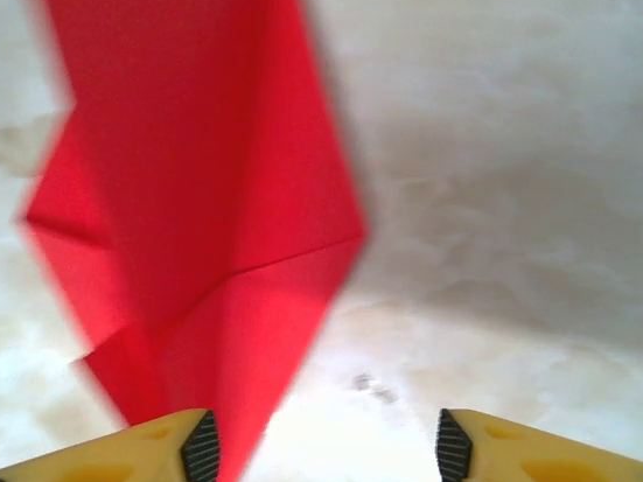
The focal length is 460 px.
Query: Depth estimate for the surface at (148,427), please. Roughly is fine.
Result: 80 mm.
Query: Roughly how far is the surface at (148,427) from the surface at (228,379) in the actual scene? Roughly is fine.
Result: 83 mm.
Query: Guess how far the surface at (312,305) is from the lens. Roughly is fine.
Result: 158 mm.
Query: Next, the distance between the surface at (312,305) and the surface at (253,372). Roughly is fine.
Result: 33 mm.
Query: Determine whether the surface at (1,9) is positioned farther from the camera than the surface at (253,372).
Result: Yes.
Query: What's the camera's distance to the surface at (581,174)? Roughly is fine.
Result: 136 mm.
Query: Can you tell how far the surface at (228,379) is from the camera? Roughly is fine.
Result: 162 mm.
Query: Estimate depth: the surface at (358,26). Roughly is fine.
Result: 153 mm.
